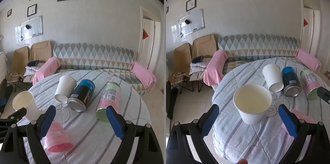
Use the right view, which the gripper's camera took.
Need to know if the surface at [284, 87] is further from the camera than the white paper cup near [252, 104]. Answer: yep
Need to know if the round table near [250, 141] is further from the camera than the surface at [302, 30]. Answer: nope
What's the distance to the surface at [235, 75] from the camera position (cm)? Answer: about 33.7 centimeters
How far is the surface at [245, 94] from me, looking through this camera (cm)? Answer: about 15.2 centimeters
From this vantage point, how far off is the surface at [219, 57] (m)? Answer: about 0.917 meters
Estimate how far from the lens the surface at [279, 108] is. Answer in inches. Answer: about 4.2 inches
